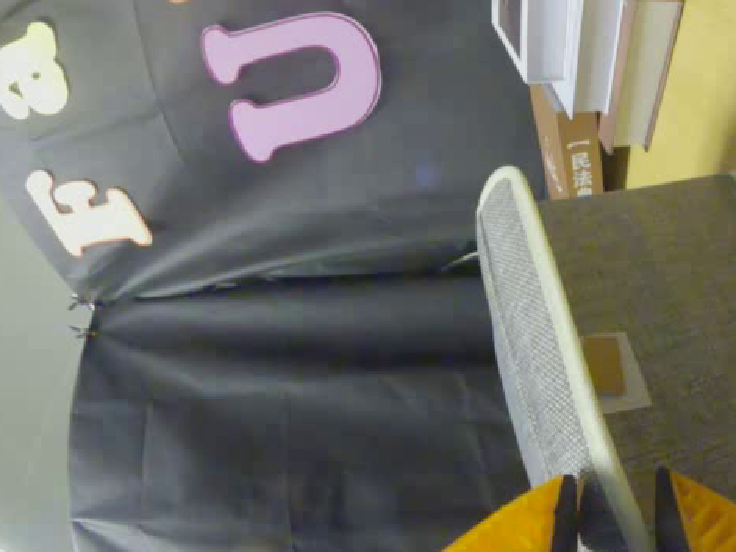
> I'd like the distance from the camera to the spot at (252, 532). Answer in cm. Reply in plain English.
The spot at (252, 532) appears at a camera distance of 82.9 centimeters.
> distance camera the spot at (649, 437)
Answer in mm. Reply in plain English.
The z-distance from the camera to the spot at (649, 437) is 154 millimeters.
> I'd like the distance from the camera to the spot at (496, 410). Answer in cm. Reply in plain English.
The depth of the spot at (496, 410) is 86.2 centimeters.
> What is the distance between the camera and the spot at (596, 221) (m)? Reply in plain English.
The distance between the lens and the spot at (596, 221) is 0.246 meters.
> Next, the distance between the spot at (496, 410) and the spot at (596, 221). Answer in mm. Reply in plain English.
A string stretched from the spot at (496, 410) to the spot at (596, 221) would measure 695 millimeters.
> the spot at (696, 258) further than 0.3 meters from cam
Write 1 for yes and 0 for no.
0
